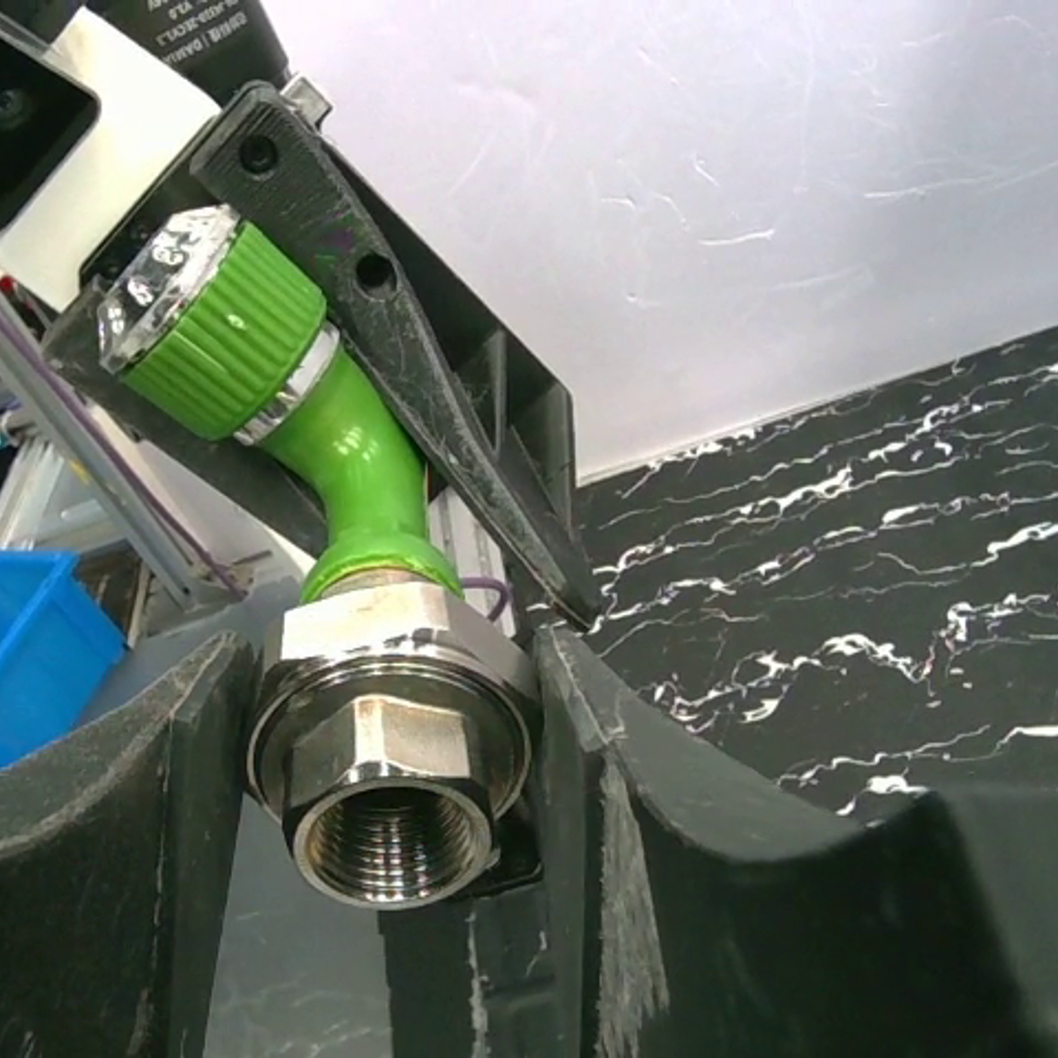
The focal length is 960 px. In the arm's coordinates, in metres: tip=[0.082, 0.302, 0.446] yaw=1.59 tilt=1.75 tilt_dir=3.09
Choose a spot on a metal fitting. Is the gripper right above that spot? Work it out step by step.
Metal fitting: at (397, 695)
Going straight down, the gripper lands at: (392, 651)
Gap right in the picture: about 0.007 m
Gap up in the picture: about -0.023 m
Picture right, in the arm's axes = (cos(yaw), sin(yaw)) = (cos(1.59), sin(1.59)) = (-0.019, 1.000)
Picture up, in the arm's axes = (-sin(yaw), cos(yaw)) = (-1.000, -0.019)
Move = gap right * picture right + gap up * picture up = 0.007 * (-0.019, 1.000) + (-0.023) * (-1.000, -0.019) = (0.023, 0.007) m
New position = tip + move = (0.082, 0.302) + (0.023, 0.007) = (0.105, 0.309) m
Distance to move = sqrt(0.023^2 + 0.007^2) = 0.024 m
Lined up (within 0.02 m)? 0.024 >= 0.02, so no
